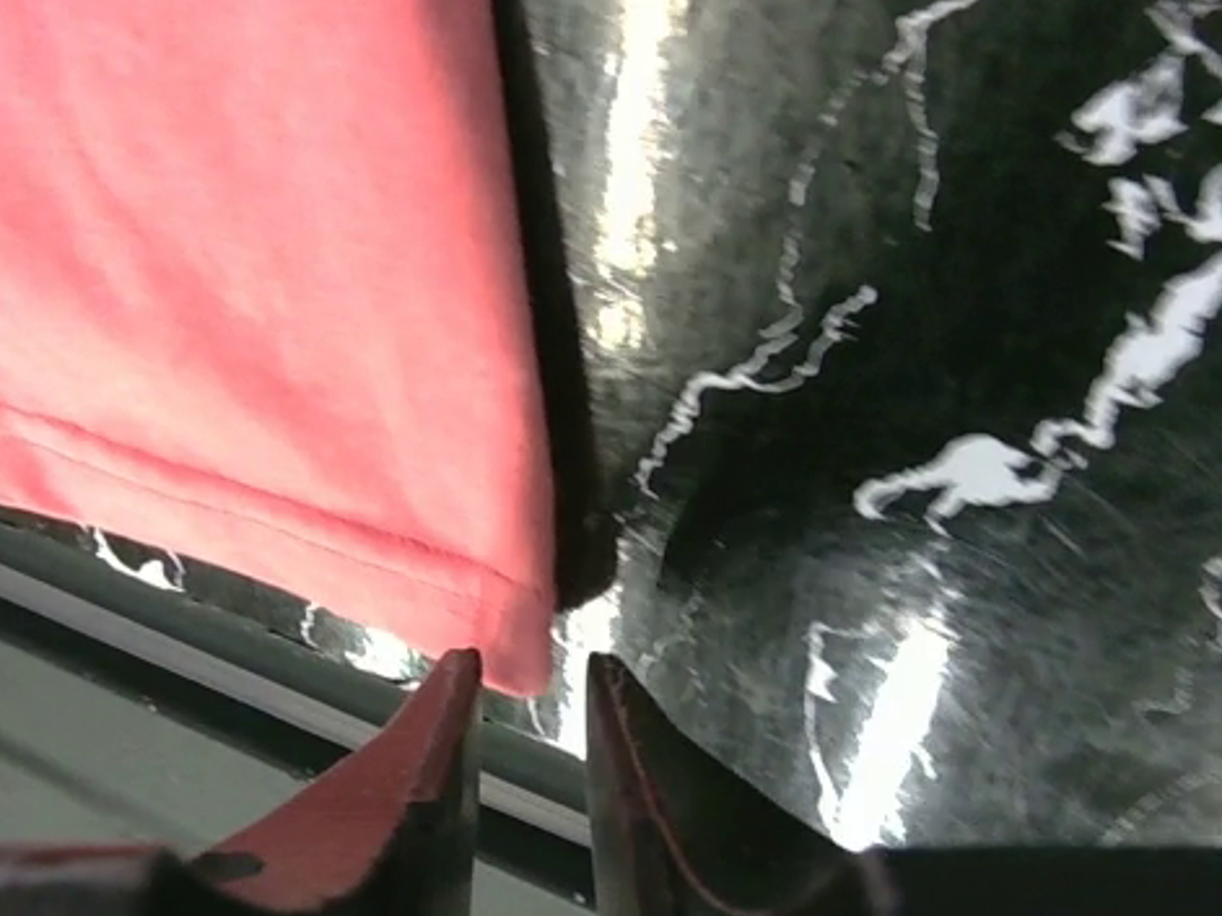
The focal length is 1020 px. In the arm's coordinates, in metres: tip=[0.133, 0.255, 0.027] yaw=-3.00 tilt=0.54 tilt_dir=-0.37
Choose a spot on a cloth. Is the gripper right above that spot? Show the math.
Cloth: at (107, 221)
Going straight down, the gripper lands at: (551, 650)
Error right in the picture ≈ -0.076 m
Error up in the picture ≈ 0.054 m
Picture right, in the arm's axes = (cos(yaw), sin(yaw)) = (cos(-3.00), sin(-3.00)) = (-0.990, -0.141)
Picture up, in the arm's axes = (-sin(yaw), cos(yaw)) = (0.141, -0.990)
Move = error right × picture right + error up × picture up = -0.076 × (-0.990, -0.141) + 0.054 × (0.141, -0.990) = (0.083, -0.043) m
Target = tip + move = (0.133, 0.255) + (0.083, -0.043) = (0.216, 0.212) m
Distance to move = √(0.083² + (-0.043)²) = 0.093 m
Lined up (within 0.02 m)? 0.093 ≥ 0.02, so no
